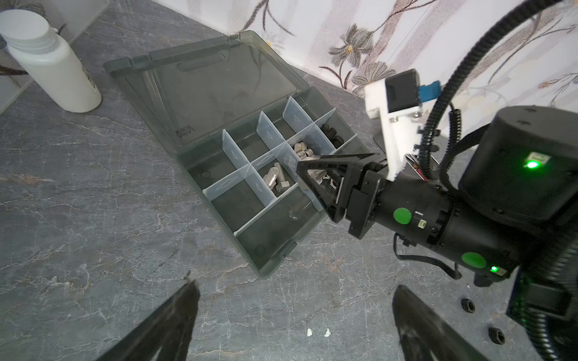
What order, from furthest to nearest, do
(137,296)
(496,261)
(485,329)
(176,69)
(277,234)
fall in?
(485,329) > (176,69) > (277,234) > (137,296) > (496,261)

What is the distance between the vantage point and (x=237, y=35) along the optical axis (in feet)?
1.46

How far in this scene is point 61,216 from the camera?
0.806ft

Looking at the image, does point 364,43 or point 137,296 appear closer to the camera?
point 137,296

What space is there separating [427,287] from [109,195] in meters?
0.55

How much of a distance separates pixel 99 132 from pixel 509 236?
477 millimetres

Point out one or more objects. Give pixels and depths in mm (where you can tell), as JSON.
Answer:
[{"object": "counter", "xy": [94, 186], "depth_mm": 268}, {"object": "organizer box", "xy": [275, 249]}]

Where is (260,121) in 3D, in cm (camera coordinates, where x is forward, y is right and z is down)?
(35.2, -6.1, -9.3)

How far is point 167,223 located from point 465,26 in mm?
657

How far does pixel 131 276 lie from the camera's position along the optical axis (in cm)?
24.8

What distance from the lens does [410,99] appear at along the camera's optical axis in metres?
0.18

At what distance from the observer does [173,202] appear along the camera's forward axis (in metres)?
0.29

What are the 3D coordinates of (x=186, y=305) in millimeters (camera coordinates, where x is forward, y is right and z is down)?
(85, -46, 50)

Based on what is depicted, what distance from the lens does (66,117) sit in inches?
11.28

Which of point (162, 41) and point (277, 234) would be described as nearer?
point (277, 234)

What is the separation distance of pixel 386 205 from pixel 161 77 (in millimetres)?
405

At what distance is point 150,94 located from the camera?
0.33 metres

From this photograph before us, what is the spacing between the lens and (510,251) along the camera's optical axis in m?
0.15
